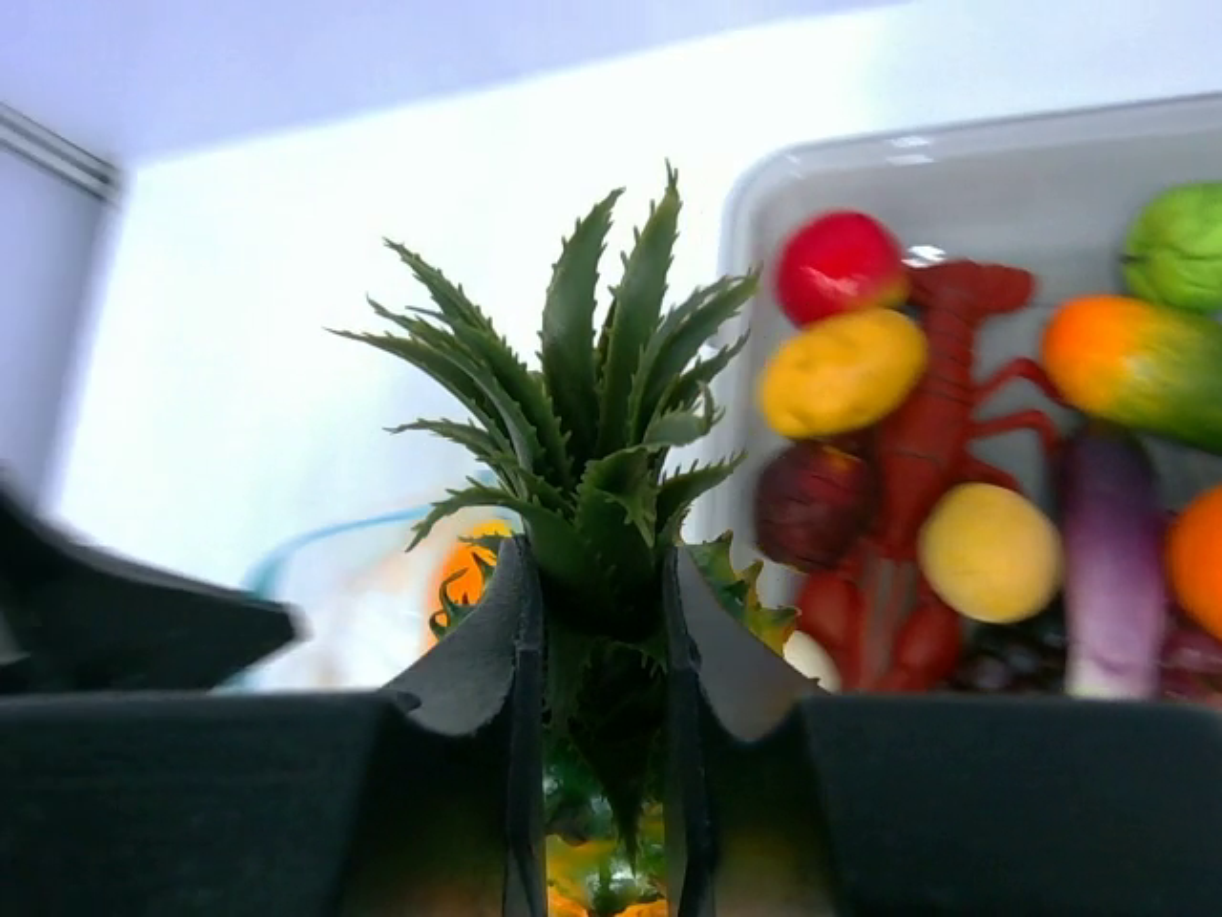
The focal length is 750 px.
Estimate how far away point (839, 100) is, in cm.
51.9
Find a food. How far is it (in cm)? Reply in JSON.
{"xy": [837, 377], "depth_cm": 38.5}
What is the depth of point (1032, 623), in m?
0.371
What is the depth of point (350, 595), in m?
0.573
